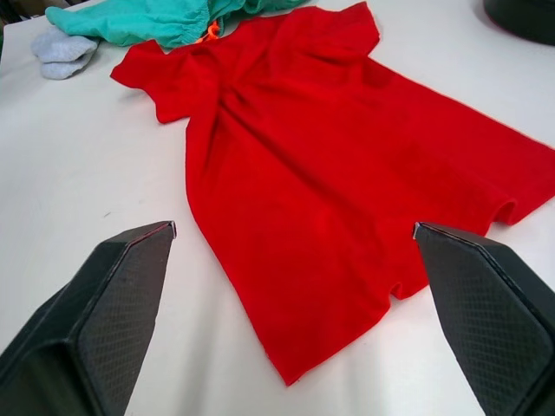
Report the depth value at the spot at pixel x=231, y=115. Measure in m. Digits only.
0.333

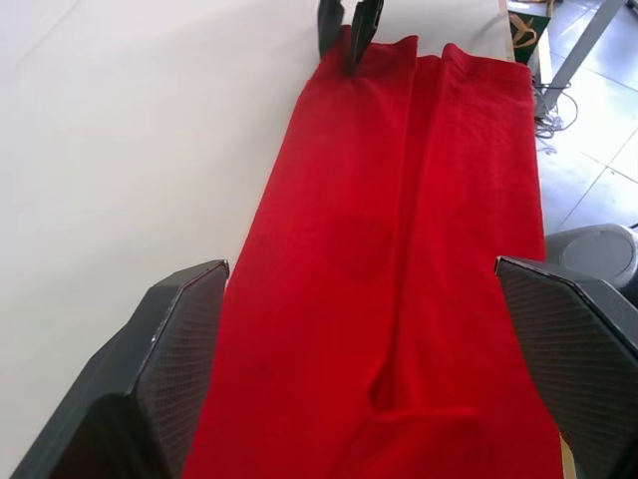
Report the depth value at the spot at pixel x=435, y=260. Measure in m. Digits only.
0.205

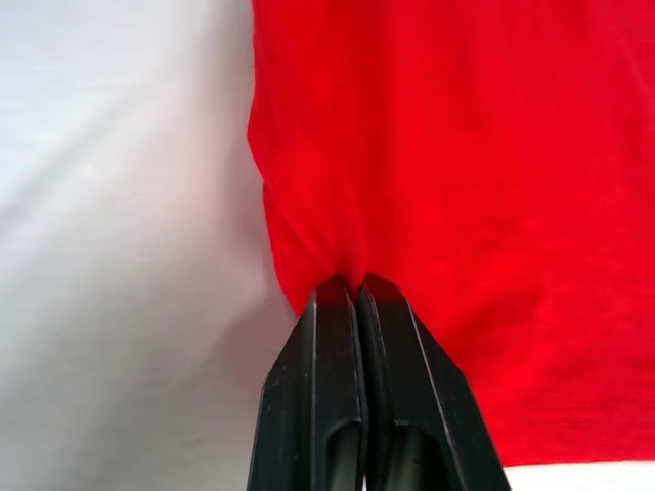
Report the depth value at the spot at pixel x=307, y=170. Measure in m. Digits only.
0.103

